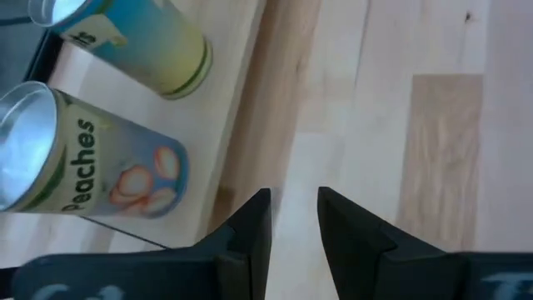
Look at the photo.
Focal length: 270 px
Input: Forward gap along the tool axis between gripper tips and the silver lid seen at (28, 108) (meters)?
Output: 0.044 meters more.
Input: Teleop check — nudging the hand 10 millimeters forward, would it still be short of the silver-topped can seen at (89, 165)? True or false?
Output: True.
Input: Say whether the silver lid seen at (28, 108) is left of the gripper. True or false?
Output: True.
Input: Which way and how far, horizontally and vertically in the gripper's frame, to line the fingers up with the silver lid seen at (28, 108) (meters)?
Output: It's 0.138 meters left and 0.029 meters up in the gripper's frame.
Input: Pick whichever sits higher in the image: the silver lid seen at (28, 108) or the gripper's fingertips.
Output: In the image, the silver lid seen at (28, 108) appears higher than the gripper's fingertips.
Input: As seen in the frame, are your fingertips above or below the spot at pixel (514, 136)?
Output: The fingertips appear below the spot at pixel (514, 136) in the frame.
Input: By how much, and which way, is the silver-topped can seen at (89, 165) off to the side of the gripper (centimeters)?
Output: Roughly 10.2 centimeters left.
